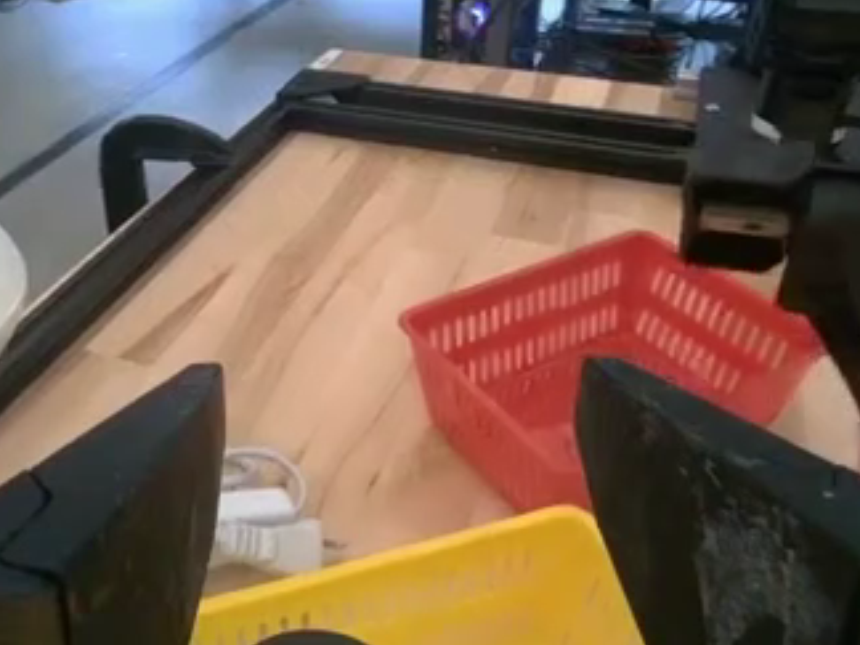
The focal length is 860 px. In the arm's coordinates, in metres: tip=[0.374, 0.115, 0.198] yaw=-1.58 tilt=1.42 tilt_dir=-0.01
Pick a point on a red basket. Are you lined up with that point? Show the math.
Red basket: pixel (606, 303)
Going straight down, the gripper lands: below the image
Error right in the image ≈ 0.125 m
Error up in the image ≈ 0.286 m
Image right, in the arm's axes = (cos(yaw), sin(yaw)) = (cos(-1.58), sin(-1.58)) = (-0.009, -1.000)
Image up, in the arm's axes = (-sin(yaw), cos(yaw)) = (1.000, -0.009)
Move = error right * image right + error up * image up = 0.125 * (-0.009, -1.000) + 0.286 * (1.000, -0.009) = (0.285, -0.128) m
New position = tip + move = (0.374, 0.115) + (0.285, -0.128) = (0.659, -0.013) m
Length of the move = sqrt(0.285^2 + (-0.128)^2) = 0.312 m
Lined up (within 0.02 m)? 0.312 >= 0.02, so no
